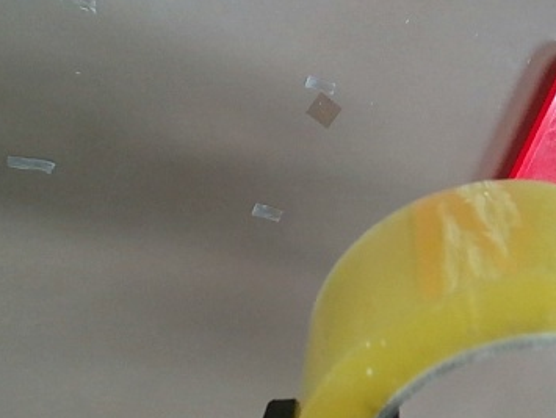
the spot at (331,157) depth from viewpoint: 60.7 centimeters
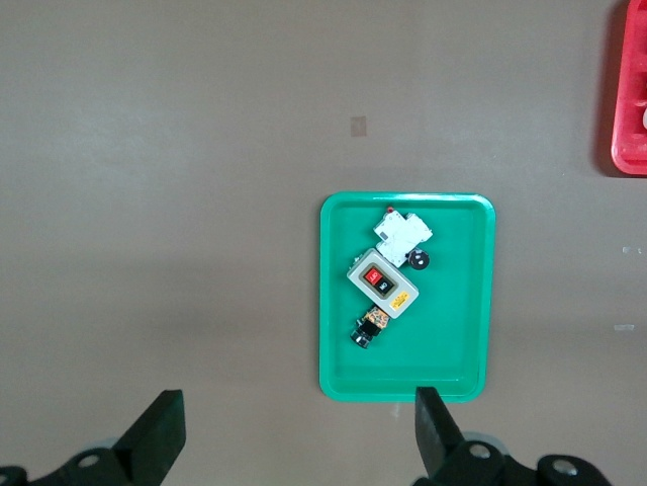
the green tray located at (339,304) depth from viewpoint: 62.6 centimeters
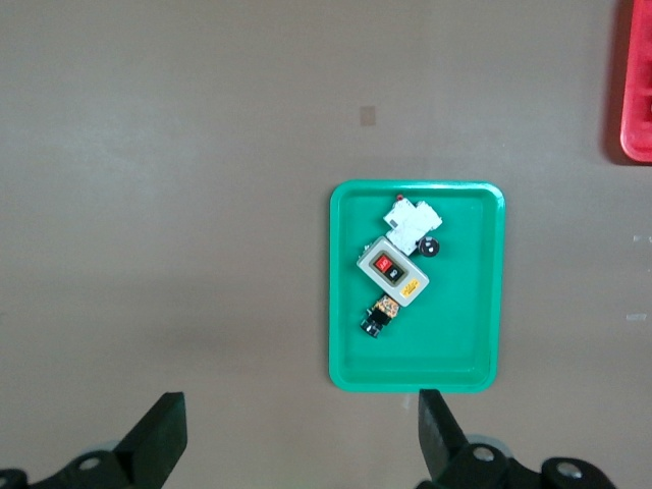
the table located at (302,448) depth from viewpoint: 66.0 centimeters
